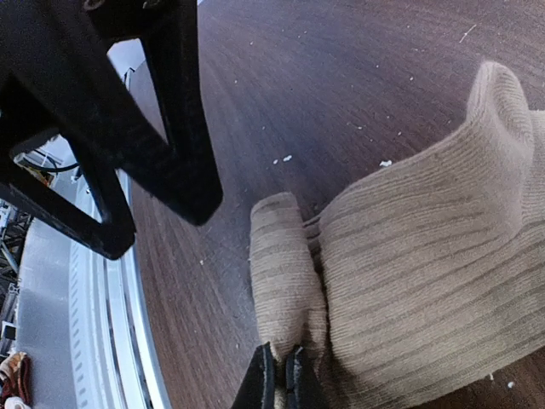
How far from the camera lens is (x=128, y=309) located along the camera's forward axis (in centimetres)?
16.9

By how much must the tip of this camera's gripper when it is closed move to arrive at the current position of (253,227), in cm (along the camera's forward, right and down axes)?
(1.9, -1.1, -4.5)

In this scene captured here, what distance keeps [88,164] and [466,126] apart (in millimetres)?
149

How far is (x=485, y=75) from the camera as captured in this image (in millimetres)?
91

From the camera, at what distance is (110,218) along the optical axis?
0.10m

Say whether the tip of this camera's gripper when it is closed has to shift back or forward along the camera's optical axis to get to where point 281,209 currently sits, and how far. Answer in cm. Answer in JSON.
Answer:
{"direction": "forward", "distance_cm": 1.8}

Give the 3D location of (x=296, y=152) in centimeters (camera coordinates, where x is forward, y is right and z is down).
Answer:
(13.9, 1.0, -2.4)

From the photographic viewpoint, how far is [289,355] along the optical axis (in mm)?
80

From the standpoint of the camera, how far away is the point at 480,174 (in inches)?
3.23

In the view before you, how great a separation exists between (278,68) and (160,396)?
0.701 ft

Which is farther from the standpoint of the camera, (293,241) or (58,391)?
(58,391)

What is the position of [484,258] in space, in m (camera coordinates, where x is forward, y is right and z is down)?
(0.072, 0.064, 0.017)

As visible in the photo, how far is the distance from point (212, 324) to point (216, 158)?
0.10 meters

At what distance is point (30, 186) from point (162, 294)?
0.10 m

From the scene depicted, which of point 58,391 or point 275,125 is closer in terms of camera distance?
point 275,125

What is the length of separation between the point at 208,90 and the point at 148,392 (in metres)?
0.22

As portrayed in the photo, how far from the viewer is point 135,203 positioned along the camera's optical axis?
22.0 cm

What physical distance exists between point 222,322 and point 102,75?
11.1cm

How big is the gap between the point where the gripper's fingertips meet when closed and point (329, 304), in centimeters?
2.6

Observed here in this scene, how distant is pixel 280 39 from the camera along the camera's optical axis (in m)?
0.20

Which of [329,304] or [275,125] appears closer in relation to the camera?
[329,304]

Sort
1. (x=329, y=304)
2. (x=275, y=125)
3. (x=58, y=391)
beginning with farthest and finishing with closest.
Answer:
(x=58, y=391), (x=275, y=125), (x=329, y=304)

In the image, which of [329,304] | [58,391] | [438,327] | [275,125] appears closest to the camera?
[438,327]

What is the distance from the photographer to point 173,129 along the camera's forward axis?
0.256ft

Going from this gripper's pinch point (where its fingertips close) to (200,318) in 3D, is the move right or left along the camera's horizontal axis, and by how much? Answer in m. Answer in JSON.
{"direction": "left", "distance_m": 0.039}

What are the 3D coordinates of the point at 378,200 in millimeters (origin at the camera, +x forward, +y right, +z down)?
(96, 35, -1)

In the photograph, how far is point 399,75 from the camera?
122 mm
